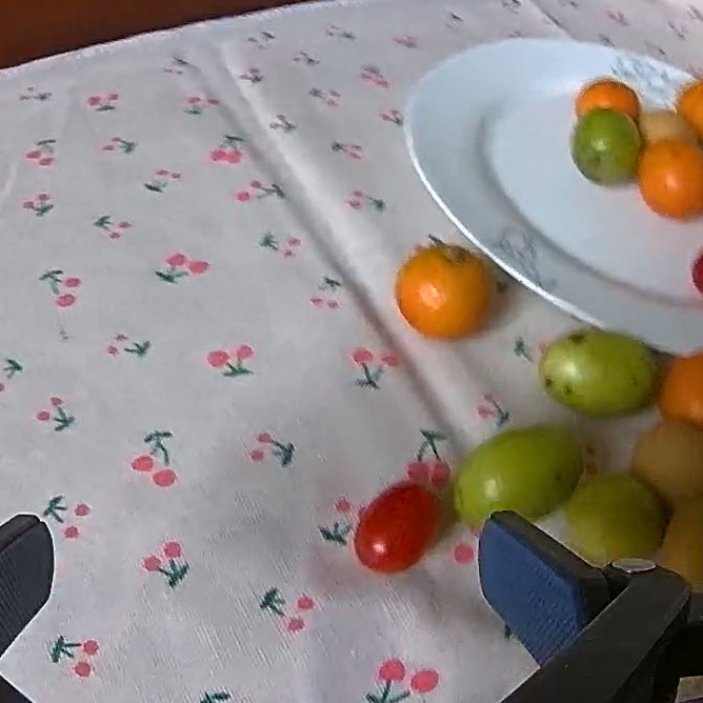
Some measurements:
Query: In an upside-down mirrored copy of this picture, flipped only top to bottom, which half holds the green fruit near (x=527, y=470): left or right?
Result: right
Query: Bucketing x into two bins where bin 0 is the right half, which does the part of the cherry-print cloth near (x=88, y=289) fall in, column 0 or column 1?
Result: column 1
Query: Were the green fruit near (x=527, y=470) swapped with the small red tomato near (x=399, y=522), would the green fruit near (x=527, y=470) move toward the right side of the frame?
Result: no
